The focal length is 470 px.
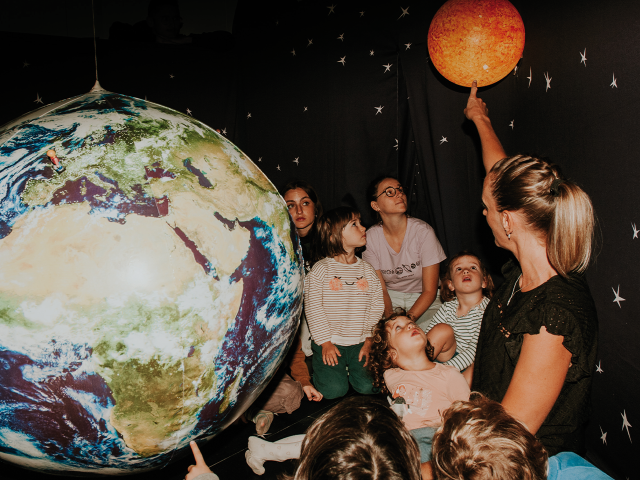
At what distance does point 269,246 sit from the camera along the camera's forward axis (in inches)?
44.5

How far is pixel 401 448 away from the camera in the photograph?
113 centimetres

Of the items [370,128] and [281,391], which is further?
[370,128]

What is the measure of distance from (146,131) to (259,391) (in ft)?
2.35

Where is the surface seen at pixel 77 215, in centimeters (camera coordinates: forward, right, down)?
(93, -49, -5)

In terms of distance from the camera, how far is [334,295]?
3.27m

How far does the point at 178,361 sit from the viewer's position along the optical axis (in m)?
0.98

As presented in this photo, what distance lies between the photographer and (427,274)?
11.5 feet

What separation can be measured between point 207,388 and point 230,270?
0.27 m

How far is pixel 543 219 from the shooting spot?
156 cm

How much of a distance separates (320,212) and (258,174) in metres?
2.50

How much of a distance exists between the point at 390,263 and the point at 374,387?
1.01 metres

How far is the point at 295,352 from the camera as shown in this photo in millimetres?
3291

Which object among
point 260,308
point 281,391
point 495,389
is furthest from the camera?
point 281,391

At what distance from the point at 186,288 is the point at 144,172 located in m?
0.26

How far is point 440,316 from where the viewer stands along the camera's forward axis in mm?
3120

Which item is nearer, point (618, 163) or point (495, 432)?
point (495, 432)

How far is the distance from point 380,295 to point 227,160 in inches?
92.8

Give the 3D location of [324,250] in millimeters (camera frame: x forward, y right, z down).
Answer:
(3396, 27, 73)

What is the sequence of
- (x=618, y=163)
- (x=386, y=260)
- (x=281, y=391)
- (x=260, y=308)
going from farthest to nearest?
(x=386, y=260) → (x=281, y=391) → (x=618, y=163) → (x=260, y=308)

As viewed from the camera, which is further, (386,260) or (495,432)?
(386,260)

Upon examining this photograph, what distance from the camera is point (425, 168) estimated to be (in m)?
3.70

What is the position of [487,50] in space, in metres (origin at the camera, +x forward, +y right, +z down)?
(2.26, 0.78, -0.89)
